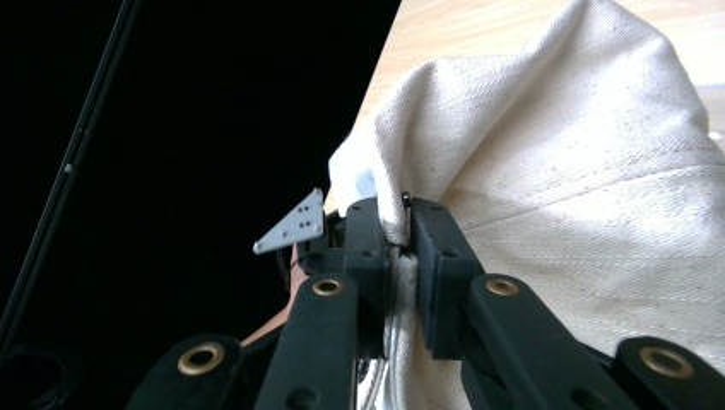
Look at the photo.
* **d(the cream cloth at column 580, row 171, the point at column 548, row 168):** 1.4 cm
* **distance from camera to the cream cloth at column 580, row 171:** 16.8 cm
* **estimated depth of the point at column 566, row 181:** 17.0 cm
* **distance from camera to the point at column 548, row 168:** 17.2 cm
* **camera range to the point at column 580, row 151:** 16.9 cm
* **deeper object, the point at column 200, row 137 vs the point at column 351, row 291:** the point at column 200, row 137
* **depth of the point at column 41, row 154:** 93.8 cm
